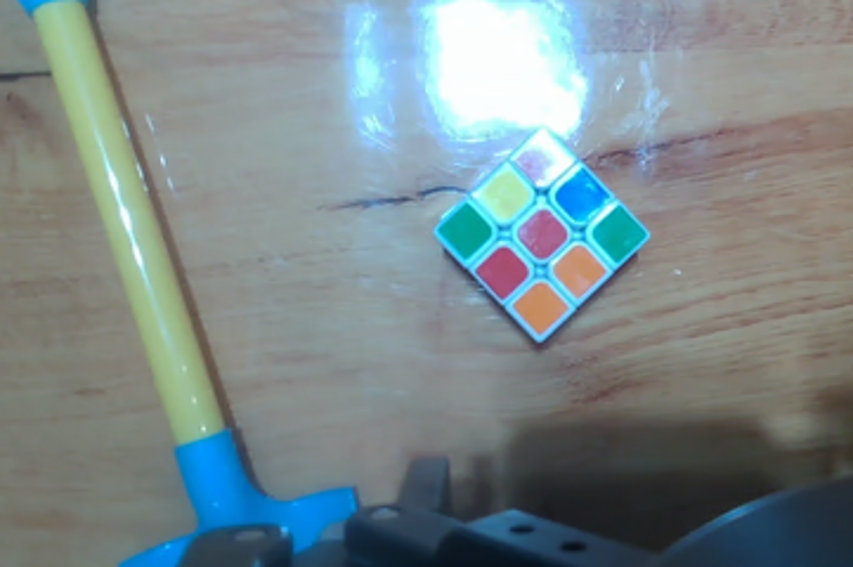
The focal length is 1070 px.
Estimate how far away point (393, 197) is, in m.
0.43
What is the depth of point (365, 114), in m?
0.43
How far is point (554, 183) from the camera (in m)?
0.37
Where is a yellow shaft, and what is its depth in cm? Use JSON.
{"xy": [116, 178], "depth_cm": 40.6}
